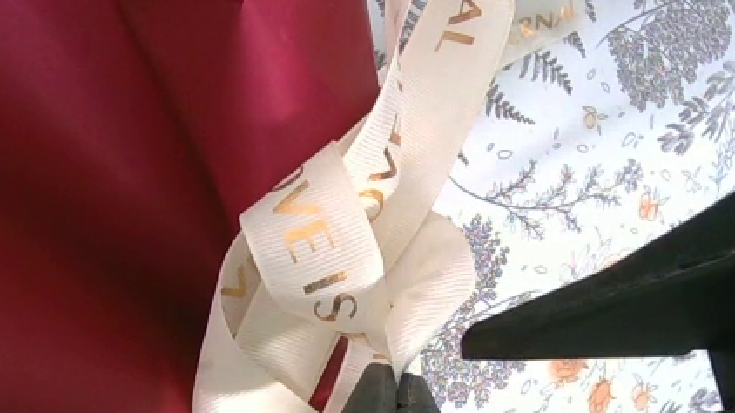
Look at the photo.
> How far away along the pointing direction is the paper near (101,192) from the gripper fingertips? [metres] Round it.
Around 0.06 meters forward.
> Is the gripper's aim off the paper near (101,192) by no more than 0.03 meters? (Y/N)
N.
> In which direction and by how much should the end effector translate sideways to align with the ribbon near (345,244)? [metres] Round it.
0.01 meters to the left.
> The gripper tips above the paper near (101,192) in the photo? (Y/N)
N.
